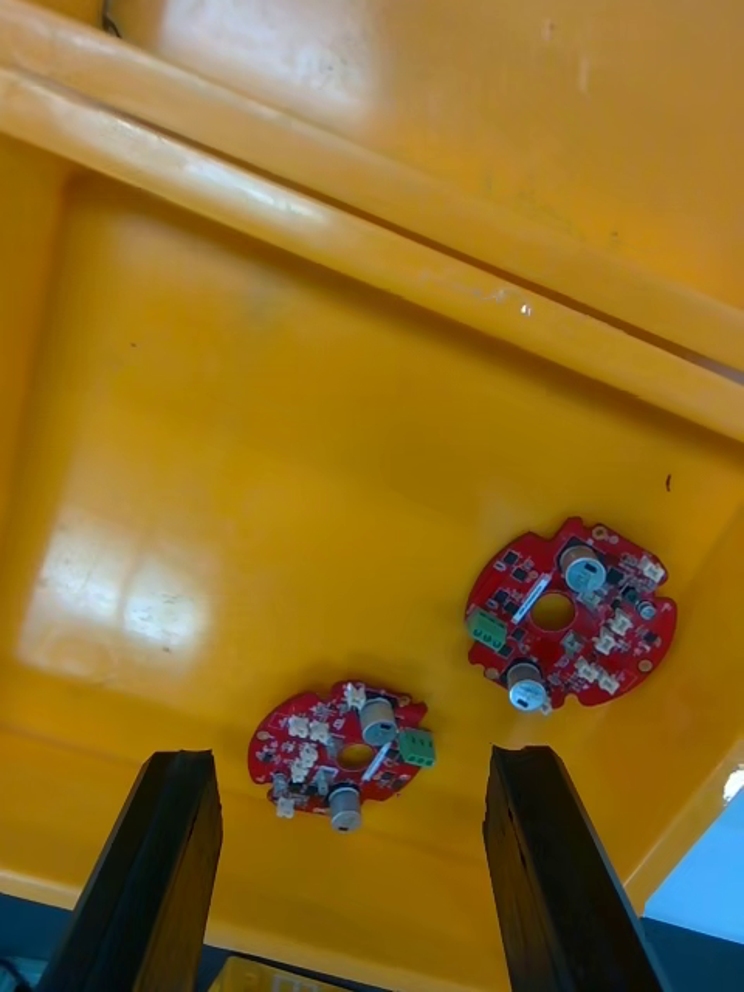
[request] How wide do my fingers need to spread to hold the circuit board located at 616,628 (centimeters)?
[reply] around 9.2 centimeters
